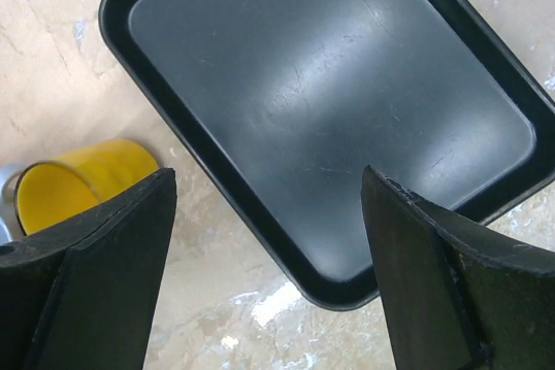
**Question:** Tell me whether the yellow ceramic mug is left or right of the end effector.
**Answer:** left

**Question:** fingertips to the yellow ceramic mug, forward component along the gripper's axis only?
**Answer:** about 8.4 centimeters

